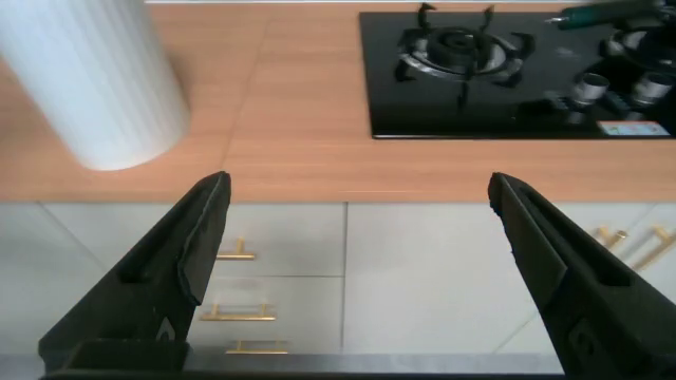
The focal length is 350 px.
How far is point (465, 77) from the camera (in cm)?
59.3
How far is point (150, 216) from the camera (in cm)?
47.1
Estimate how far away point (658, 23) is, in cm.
60.6
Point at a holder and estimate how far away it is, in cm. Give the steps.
Pixel: (100, 79)
Edges: (33, 99), (158, 43)
Size in pixels = sqrt((158 - 33)^2 + (99 - 43)^2) = 137 px
Physical size ≈ 14.3 cm
Depth = focal length * physical size / size in pixels = 350 * 14.3 / 137 = 36.5 cm
